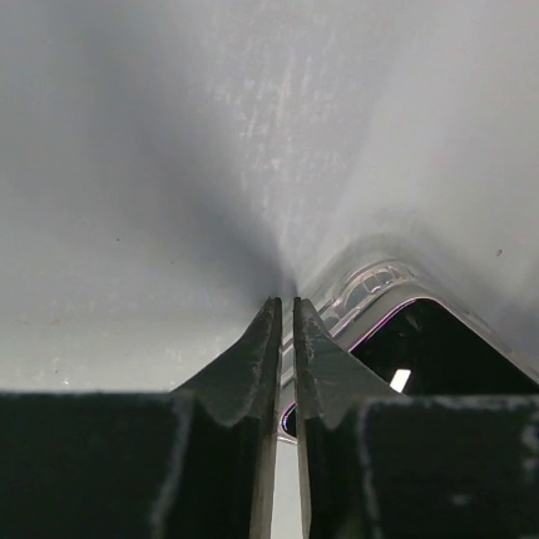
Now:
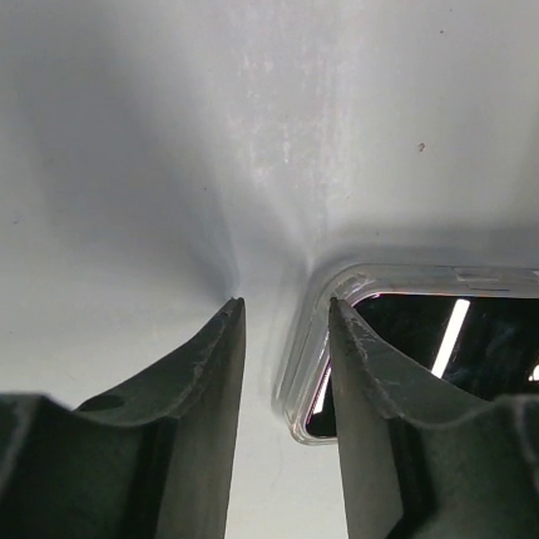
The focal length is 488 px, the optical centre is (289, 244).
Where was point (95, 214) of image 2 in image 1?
[238, 264]
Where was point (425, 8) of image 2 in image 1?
[537, 148]
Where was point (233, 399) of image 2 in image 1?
on the gripper
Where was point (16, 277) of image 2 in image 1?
[152, 305]
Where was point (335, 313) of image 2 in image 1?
on the gripper
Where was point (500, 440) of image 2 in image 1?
on the gripper
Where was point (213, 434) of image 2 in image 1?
on the gripper
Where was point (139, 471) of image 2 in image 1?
on the gripper
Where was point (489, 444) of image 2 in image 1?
on the gripper
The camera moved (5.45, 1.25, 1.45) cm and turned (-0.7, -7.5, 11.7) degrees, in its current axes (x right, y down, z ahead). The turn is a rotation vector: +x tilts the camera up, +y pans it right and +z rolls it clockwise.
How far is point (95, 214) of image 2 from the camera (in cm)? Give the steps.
In image 1: (238, 264)
Lens distortion: small
With the camera's turn undone = (238, 264) rotated by (0.7, 7.5, -11.7) degrees = (306, 261)
Shift in x = 306 − 95 = 211 px
Pixels from centre = 306 − 289 = 17 px
Depth = (focal length × move right − pixels from centre × move ahead) / shift = (488 × 5.45 − 17 × 1.45) / 211 = (2659.6 − 24.65) / 211 = 2634.95 / 211 = 12.5 cm
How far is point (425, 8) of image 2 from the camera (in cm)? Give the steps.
In image 1: (537, 148)
Lens distortion: small
With the camera's turn undone = (537, 148) rotated by (0.7, 7.5, -11.7) degrees = (596, 75)
Shift in x = 596 − 425 = 171 px
Pixels from centre = 596 − 289 = 307 px
Depth = (focal length × move right − pixels from centre × move ahead) / shift = (488 × 5.45 − 307 × 1.45) / 171 = (2659.6 − 445.15) / 171 = 2214.45 / 171 = 12.9 cm
